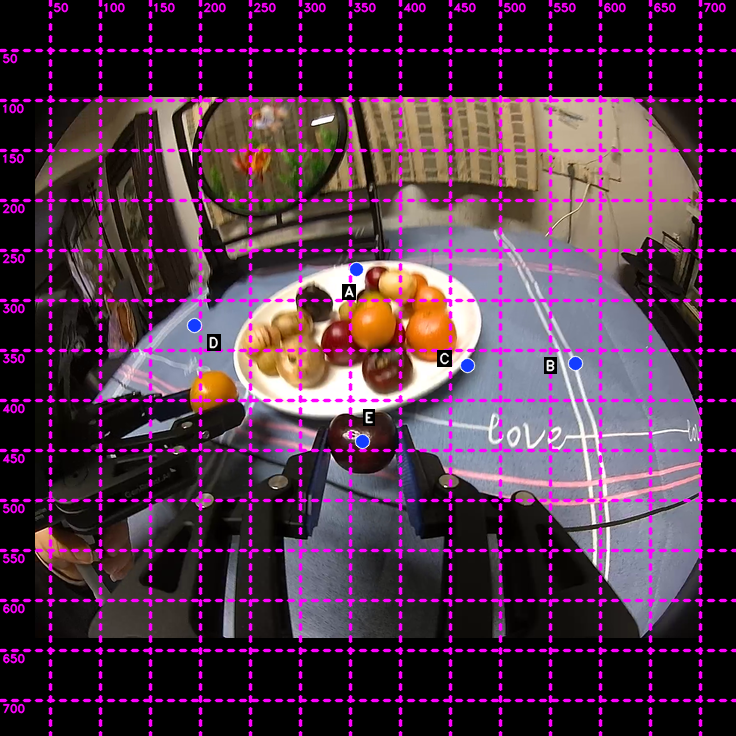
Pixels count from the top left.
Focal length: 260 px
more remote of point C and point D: point D
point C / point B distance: 4.5 inches
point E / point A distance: 11.3 inches
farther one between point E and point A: point A
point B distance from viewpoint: 7.2 inches
